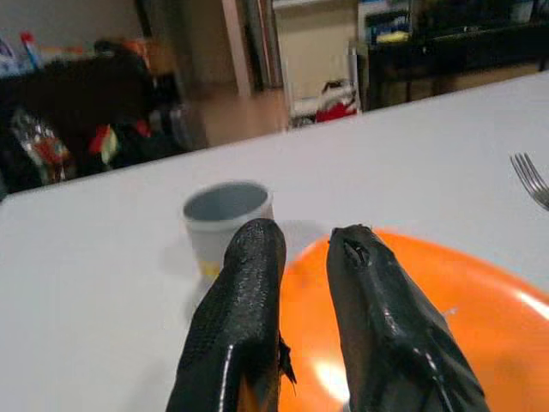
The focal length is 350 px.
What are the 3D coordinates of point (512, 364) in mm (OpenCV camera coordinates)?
(145, 96, 215)

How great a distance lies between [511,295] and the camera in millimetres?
252

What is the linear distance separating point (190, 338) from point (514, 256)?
1.077ft

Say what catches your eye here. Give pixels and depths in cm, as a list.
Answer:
- cup (225, 210): 34.0 cm

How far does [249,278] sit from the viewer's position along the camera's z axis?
0.226 ft

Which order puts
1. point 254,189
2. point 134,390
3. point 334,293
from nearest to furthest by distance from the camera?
point 334,293 → point 134,390 → point 254,189

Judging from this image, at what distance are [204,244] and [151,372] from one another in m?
0.101

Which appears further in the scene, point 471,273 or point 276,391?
point 471,273

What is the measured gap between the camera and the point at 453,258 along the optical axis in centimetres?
29.1

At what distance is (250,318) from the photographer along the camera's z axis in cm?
6.1

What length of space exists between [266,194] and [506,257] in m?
0.216

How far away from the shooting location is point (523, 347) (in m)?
0.223

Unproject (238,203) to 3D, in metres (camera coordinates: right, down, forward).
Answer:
(-0.037, -0.004, 0.338)

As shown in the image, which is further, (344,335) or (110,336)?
(110,336)

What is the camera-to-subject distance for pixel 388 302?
0.064 metres

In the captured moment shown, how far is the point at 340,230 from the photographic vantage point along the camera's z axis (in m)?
0.089

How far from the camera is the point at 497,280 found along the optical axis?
0.869ft
